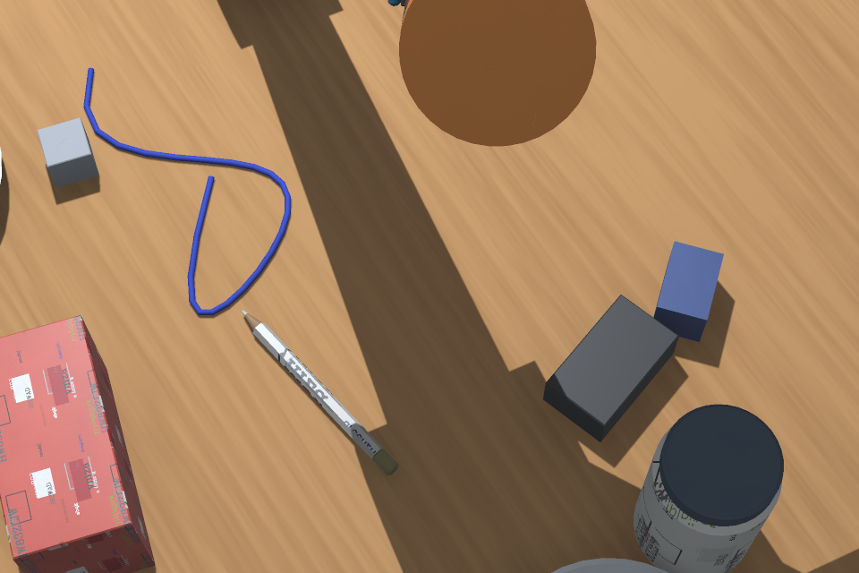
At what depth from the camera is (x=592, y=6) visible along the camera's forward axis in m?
1.051

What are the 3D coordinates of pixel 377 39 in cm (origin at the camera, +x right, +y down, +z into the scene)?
(-3.3, -15.5, 104.1)

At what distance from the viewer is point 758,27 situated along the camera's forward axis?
1.044m

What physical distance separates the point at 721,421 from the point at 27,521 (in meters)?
0.348

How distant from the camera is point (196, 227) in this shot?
0.982 metres

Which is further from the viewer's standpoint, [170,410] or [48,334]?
[170,410]

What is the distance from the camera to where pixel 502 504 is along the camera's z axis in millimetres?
914

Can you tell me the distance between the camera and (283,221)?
38.71 inches

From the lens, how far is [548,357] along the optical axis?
0.950 m

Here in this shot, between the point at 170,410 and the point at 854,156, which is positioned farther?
the point at 854,156

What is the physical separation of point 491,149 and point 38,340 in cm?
30.0

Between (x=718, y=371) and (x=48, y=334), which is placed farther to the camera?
(x=718, y=371)

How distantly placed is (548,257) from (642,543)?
0.183 metres

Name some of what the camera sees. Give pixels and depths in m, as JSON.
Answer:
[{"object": "pencil", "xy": [322, 396], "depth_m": 0.932}]

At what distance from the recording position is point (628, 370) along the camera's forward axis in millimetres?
917

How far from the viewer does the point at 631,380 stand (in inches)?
36.01

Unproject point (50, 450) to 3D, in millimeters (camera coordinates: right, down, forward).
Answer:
(-193, 84, 845)

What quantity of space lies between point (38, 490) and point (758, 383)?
401 millimetres
